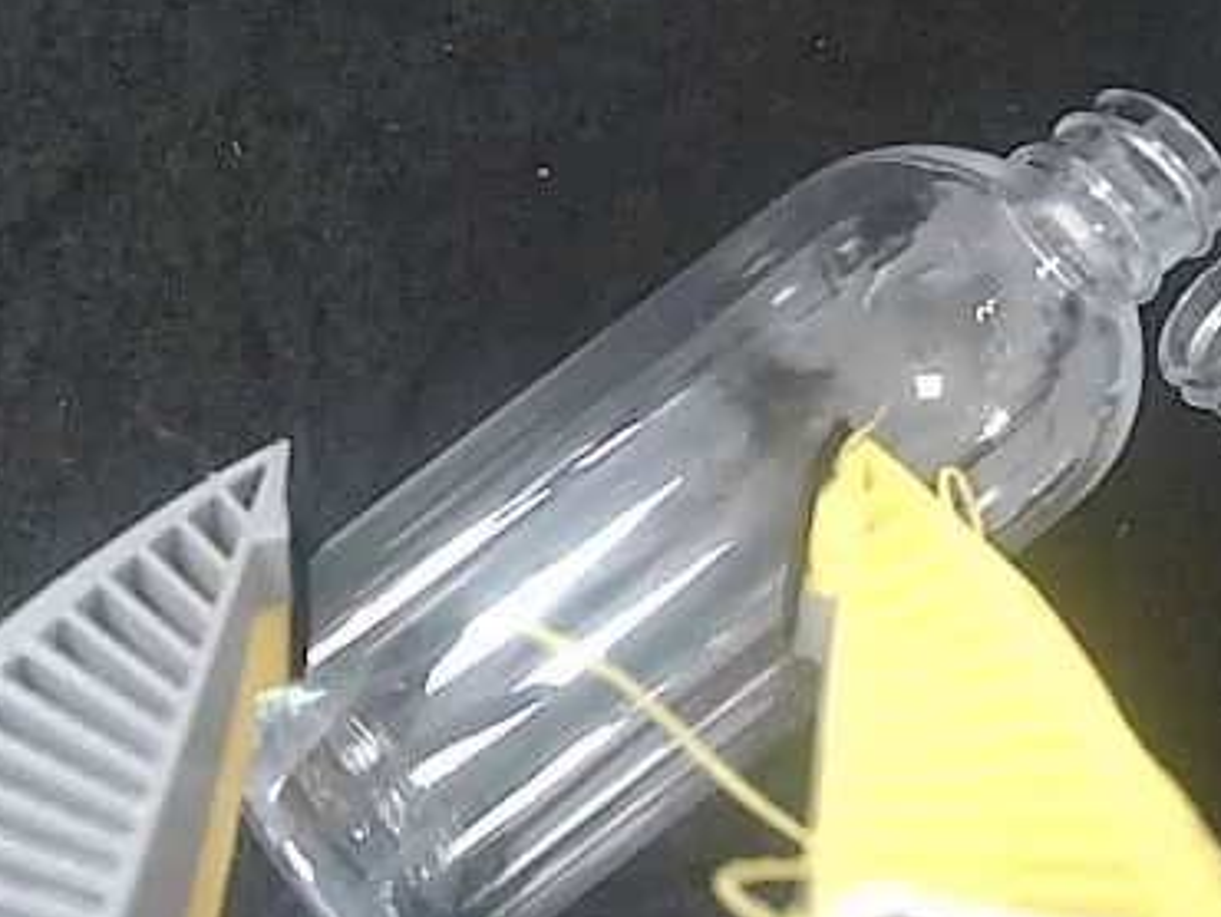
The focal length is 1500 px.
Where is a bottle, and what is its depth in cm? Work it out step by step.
Location: (942, 298)
Endpoints: (273, 858), (1201, 137)
Span in pixels = √((1201 - 273)² + (858 - 137)²) = 1175 px
Actual span ≈ 11.4 cm
Distance from the camera = focal length × actual span / span in pixels = 1500 × 11.4 / 1175 = 14.6 cm
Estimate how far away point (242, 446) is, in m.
0.17
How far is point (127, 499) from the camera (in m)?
0.17
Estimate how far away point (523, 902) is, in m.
0.14
